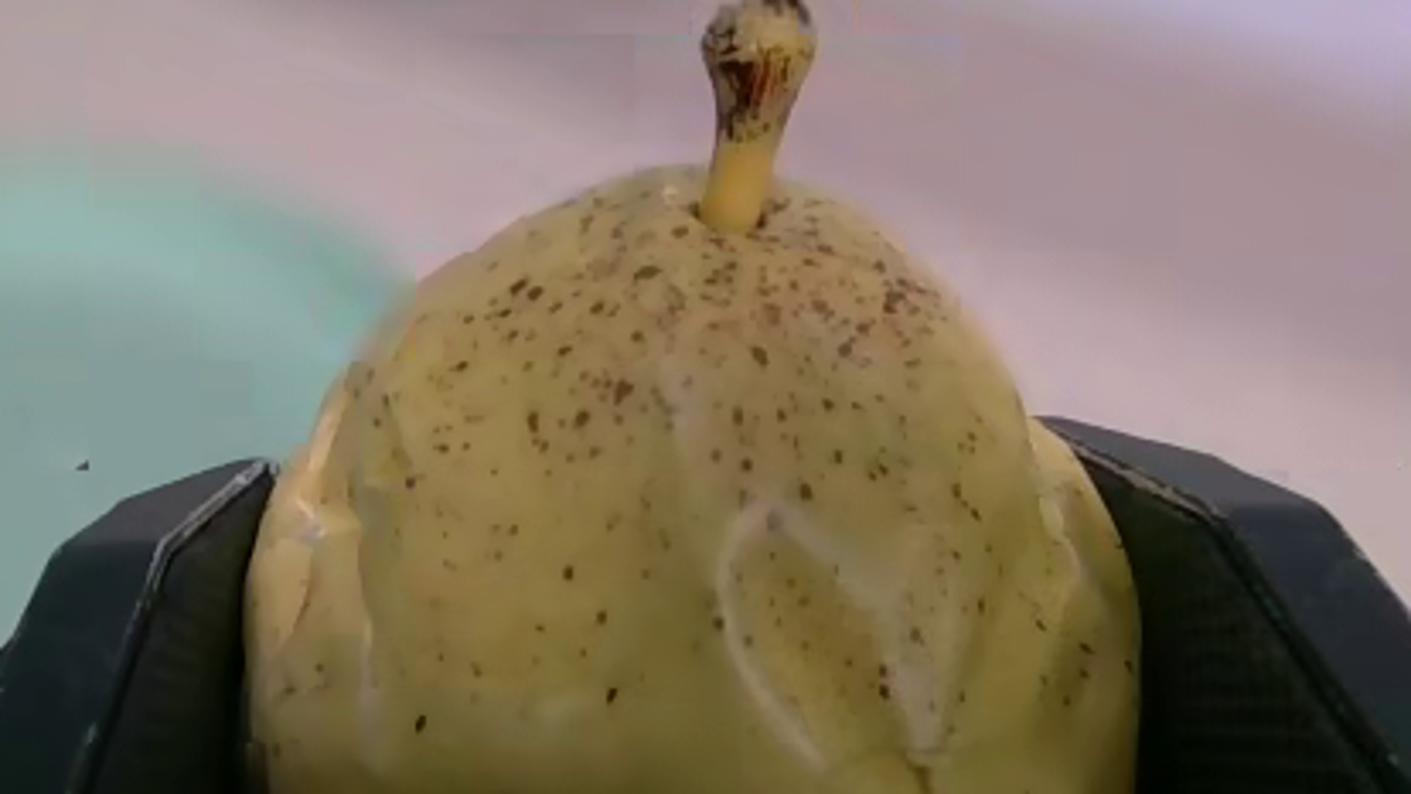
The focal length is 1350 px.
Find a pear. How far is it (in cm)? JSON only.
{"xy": [696, 611], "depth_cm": 6.8}
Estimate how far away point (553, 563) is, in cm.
7.1
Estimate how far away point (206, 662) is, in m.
0.080
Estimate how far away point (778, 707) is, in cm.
6.7
